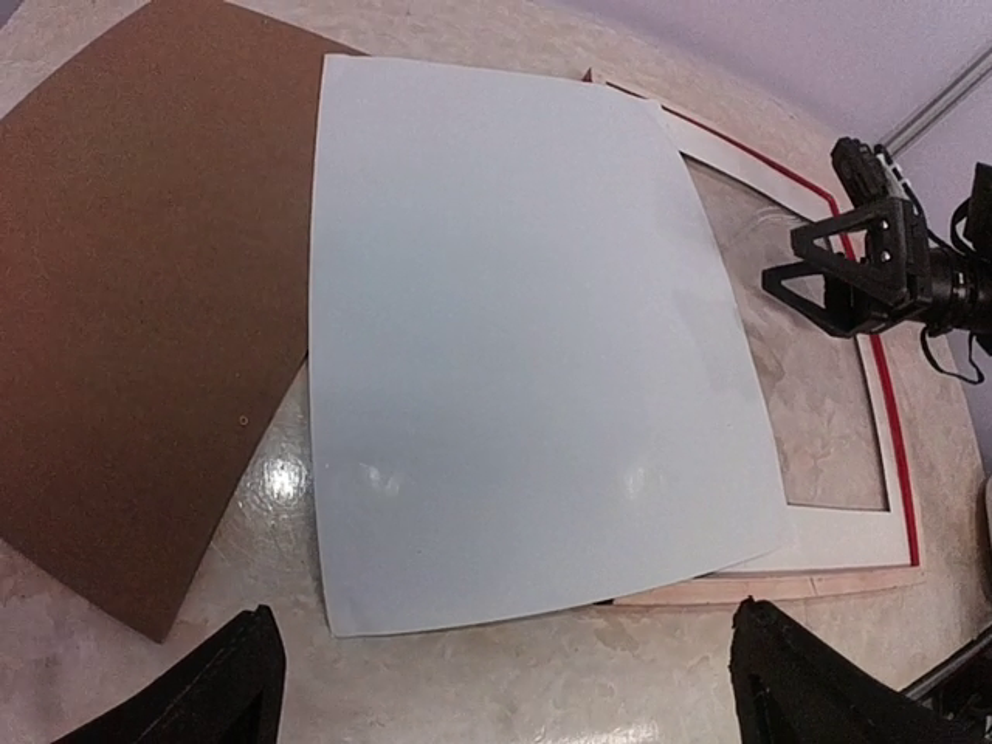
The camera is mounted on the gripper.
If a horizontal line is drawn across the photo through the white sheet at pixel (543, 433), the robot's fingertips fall below it.
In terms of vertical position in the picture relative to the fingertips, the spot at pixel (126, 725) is further down.
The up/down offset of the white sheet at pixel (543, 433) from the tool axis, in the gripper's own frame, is 3 inches down.
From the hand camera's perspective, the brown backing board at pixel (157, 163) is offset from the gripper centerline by 3 inches up.
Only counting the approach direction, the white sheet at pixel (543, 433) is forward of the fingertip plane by 8 inches.
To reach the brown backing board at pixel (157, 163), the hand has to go left.
